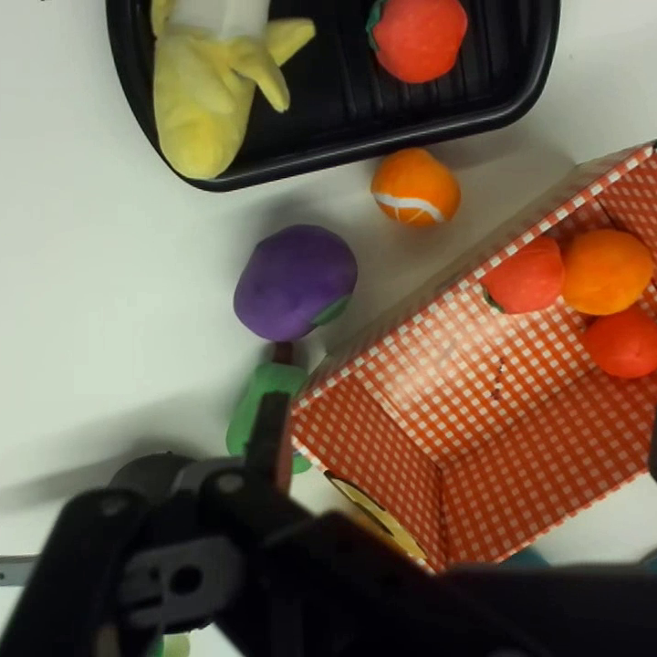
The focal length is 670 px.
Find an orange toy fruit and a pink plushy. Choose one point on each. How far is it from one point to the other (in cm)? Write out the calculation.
Orange toy fruit: pixel (608, 271), depth ≈ 41.8 cm
Pink plushy: pixel (524, 274), depth ≈ 41.5 cm
Offset in the image plane ≈ 5.3 cm
Depth offset = 41.8 − 41.5 = 0.3 cm
Distance = √(offset in the image plane² + depth offset²) = √(5.3² + 0.3²) = 5.3 cm
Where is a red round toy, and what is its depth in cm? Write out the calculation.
Pixel: (623, 342)
Edge pixels: (614, 314), (635, 378)
Size in pixels = √((635 − 614)² + (378 − 314)²) = 67 px
True size ≈ 4.5 cm
Distance from the camera = focal length × true size ÷ size in pixels = 670 × 4.5 ÷ 67 = 45.0 cm
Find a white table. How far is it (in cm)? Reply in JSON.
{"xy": [53, 300], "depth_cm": 48.0}
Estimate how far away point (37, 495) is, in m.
0.550
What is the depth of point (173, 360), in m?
0.501
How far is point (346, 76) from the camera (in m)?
0.417
